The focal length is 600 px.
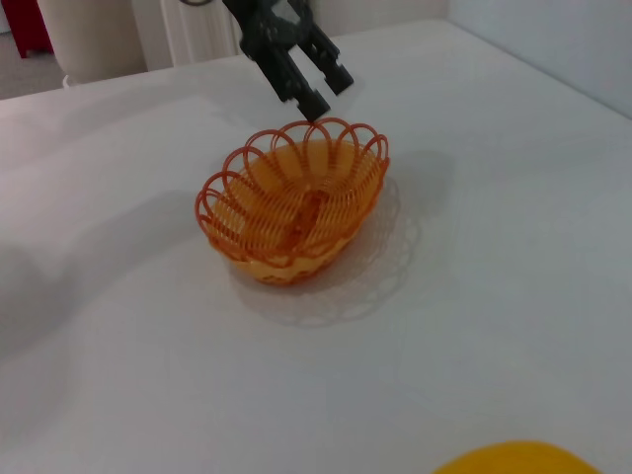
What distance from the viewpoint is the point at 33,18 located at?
8.125ft

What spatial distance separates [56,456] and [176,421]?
0.060 m

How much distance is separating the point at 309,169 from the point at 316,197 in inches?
1.11

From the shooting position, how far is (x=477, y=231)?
1.402ft

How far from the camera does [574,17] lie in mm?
587

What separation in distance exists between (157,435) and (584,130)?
43.4cm

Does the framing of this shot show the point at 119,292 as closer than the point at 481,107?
Yes

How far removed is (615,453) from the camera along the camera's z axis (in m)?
0.283

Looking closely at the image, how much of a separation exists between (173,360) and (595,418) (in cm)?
22.8

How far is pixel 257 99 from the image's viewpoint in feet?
2.099

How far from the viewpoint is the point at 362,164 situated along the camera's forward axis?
17.98 inches

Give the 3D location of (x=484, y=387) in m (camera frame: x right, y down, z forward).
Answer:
(0.085, 0.079, 0.318)

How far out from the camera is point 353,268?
403mm

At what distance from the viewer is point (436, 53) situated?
2.325 feet

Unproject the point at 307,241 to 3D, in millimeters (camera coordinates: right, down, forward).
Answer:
(-11, 2, 420)

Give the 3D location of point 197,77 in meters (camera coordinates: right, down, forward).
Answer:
(-0.146, -0.188, 0.700)

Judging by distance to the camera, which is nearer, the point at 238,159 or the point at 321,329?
the point at 321,329

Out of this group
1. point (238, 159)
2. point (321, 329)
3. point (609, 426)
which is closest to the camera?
point (609, 426)

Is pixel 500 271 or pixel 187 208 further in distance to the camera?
pixel 187 208

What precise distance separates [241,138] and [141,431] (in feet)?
1.056

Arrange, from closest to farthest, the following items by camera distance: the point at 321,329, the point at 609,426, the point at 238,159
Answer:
the point at 609,426, the point at 321,329, the point at 238,159

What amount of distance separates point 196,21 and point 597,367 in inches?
60.21

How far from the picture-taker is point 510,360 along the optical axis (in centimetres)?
33.1
